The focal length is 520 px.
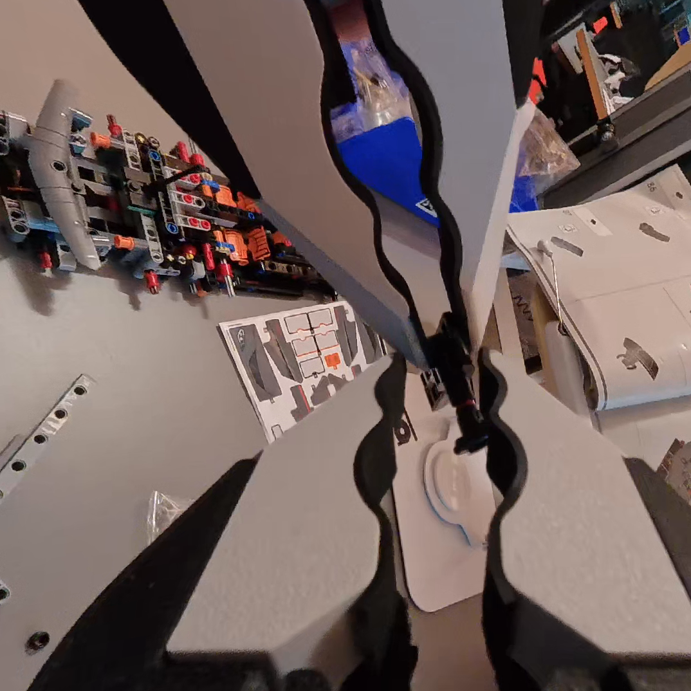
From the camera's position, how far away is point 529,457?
3.45 inches

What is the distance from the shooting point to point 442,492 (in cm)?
48.2

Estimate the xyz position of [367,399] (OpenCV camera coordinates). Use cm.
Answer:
(0.6, 1.2, 11.0)

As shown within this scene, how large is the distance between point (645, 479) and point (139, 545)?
293 millimetres

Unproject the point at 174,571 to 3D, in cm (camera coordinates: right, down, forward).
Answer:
(-2.3, 3.2, 7.5)

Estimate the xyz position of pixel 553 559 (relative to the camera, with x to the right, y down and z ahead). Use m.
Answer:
(0.030, 0.031, 0.067)

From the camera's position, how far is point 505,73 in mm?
116

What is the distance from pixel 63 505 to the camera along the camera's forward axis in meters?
0.291

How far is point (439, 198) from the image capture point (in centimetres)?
12.7

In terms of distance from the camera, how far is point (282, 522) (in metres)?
0.081

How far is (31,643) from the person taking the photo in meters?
0.256

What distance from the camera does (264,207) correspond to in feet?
0.423

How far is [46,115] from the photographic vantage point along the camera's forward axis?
0.330 metres
